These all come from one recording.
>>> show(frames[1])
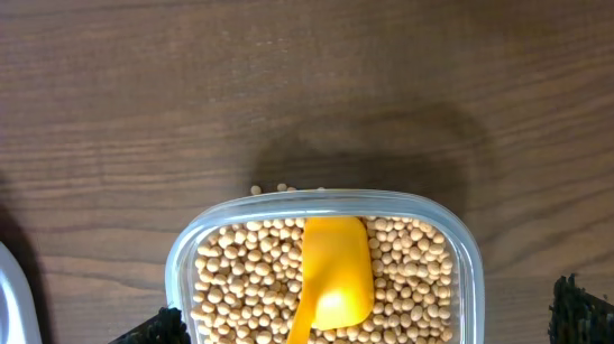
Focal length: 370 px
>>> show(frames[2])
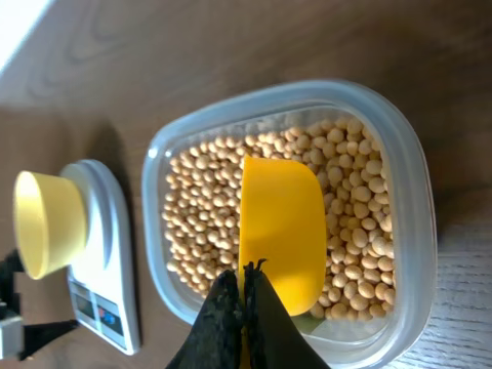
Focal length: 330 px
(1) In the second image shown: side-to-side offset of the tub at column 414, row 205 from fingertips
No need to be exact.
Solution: It comes to 0.06 meters right.
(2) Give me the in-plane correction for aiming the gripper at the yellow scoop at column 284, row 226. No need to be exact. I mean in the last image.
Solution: 0.02 meters right and 0.01 meters up should do it.
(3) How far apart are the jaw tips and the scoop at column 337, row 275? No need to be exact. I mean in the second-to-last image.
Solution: It's 0.09 meters.
